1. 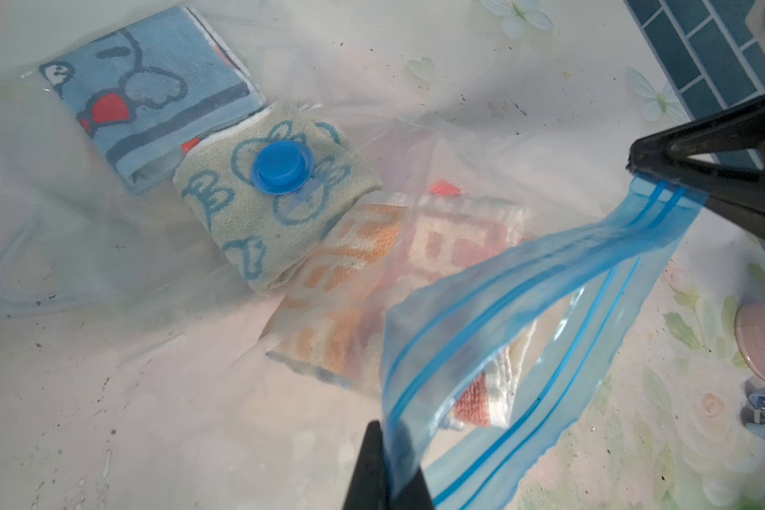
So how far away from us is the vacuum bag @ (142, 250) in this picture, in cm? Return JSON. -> {"estimate_cm": 26.5}
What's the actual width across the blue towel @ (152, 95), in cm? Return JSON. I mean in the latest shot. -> {"estimate_cm": 14.5}
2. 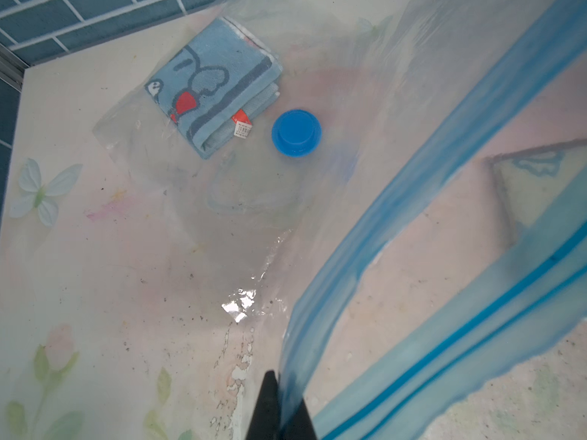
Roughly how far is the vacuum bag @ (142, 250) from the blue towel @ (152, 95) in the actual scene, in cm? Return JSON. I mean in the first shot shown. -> {"estimate_cm": 13.6}
